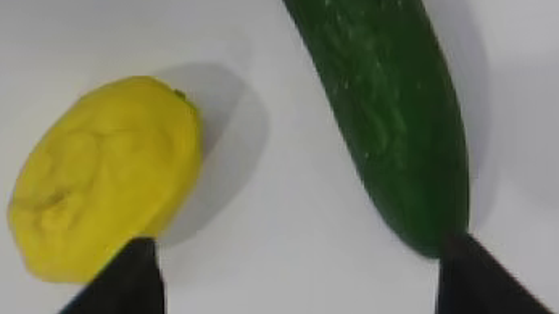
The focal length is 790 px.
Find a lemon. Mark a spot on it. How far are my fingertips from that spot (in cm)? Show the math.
Where the fingertips would meet: pixel (295, 288), depth ~ 12.1 cm
Lemon: pixel (111, 173), depth ~ 22.8 cm
Forward = object depth - fingertip depth = 22.8 - 12.1 = 10.7 cm
Right of the fingertips ~ -5.4 cm
Down from the fingertips ~ -1.1 cm
Distance = sqrt(forward**2 + right**2 + down**2) = sqrt(10.7**2 + (-5.4)**2 + (-1.1)**2) = 12.0 cm
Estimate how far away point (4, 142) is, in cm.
26.3
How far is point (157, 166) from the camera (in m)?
0.231
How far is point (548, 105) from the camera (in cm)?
30.3
